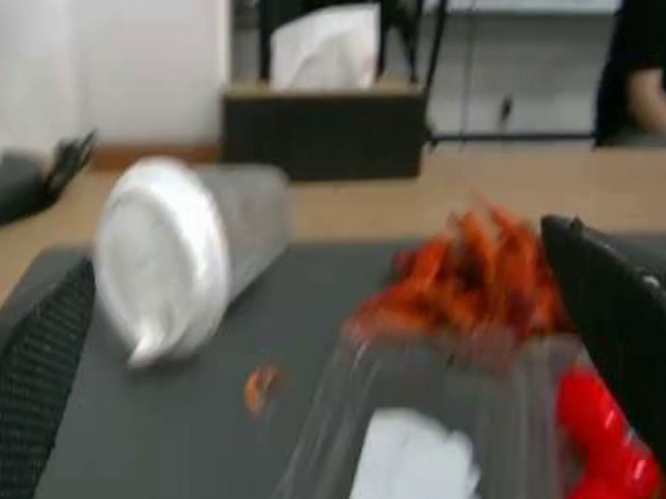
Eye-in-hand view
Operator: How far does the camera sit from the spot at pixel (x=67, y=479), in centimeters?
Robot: approximately 24.6 centimeters
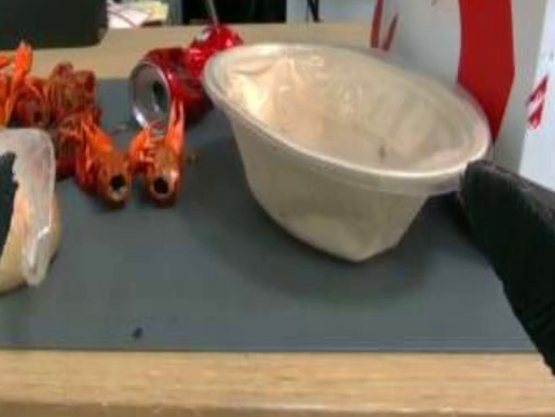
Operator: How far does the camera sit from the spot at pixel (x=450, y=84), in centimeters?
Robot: approximately 37.1 centimeters
